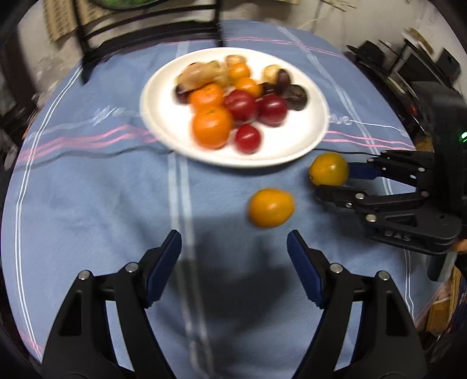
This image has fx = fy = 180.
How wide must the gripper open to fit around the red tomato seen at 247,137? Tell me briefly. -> Just about 2.7 cm.
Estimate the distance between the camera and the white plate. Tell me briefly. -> Roughly 20.3 cm from the viewpoint.
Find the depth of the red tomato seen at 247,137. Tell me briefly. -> Somewhere near 17.6 cm.
